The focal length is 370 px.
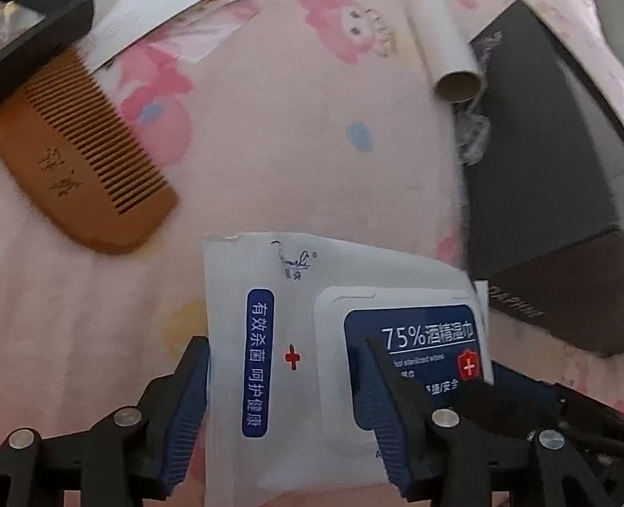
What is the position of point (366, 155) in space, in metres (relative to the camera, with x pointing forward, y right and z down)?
(0.192, 0.030, -0.052)

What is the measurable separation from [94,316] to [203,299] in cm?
4.1

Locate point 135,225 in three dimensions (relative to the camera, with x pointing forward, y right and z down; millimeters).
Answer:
(123, -63, -10)

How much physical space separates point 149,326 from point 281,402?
2.08 inches

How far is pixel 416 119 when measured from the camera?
226mm

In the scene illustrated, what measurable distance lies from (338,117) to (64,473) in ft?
0.623

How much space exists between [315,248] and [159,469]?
9.0cm

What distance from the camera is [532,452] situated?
0.213 feet

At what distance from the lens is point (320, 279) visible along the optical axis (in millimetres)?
131

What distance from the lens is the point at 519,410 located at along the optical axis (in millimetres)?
122

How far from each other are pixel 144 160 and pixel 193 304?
59 millimetres

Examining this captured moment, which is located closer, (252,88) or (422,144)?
(252,88)

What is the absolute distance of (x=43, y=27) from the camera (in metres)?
0.098

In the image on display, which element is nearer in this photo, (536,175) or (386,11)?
(536,175)

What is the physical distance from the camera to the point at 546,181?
182mm

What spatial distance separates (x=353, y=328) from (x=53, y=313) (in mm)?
106

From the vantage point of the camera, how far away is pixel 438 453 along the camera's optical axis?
0.069 m

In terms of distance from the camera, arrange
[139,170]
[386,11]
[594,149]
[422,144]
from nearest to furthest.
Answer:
[139,170], [594,149], [422,144], [386,11]

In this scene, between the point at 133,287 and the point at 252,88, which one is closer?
the point at 133,287

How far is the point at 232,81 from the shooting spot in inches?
6.34

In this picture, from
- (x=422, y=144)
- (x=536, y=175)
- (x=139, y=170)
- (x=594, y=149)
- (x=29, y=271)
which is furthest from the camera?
(x=422, y=144)

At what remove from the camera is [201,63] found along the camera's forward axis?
0.155 metres

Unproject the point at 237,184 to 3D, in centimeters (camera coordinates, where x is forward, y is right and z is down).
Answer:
(15.0, -3.1, -2.9)
